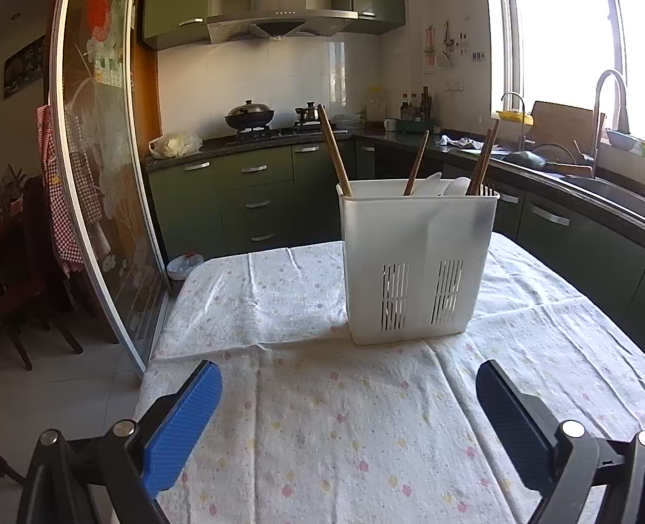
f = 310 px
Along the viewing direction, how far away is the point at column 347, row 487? about 0.18 m
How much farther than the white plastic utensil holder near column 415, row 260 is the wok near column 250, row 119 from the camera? about 1.49 m
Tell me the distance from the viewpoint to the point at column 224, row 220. about 1.82 m
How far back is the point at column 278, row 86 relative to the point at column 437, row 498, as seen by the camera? about 1.87 m
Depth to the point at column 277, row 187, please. about 1.83 m
